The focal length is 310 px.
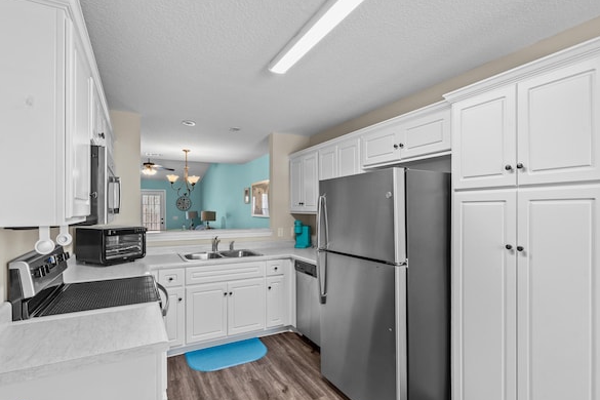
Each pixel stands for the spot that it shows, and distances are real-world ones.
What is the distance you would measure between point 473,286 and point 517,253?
0.33 meters

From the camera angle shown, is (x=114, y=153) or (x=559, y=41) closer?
(x=559, y=41)

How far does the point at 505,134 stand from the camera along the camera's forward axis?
177 centimetres

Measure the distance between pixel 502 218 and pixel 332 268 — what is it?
1164 mm

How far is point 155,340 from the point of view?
1169 mm

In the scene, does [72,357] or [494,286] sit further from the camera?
[494,286]

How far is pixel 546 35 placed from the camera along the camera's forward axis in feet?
6.18

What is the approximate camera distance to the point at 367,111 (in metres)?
3.28

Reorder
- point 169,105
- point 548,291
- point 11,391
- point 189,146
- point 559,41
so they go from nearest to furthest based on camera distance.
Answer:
point 11,391, point 548,291, point 559,41, point 169,105, point 189,146

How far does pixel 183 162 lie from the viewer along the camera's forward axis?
25.3 feet

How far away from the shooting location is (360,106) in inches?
123

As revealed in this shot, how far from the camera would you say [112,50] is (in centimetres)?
197

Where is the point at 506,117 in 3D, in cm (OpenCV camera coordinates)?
(115, -46, 177)

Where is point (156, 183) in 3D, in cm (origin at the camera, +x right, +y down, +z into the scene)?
(-439, -51, 943)

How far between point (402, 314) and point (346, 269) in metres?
0.52

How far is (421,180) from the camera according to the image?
6.46 ft

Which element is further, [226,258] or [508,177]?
[226,258]

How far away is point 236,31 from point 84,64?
793mm

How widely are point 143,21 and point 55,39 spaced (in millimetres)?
675

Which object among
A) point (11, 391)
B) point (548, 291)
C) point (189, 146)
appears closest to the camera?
point (11, 391)

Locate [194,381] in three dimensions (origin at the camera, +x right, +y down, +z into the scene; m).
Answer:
(-0.86, 1.47, 2.48)

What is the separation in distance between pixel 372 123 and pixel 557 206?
77.6 inches

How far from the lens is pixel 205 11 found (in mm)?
1604
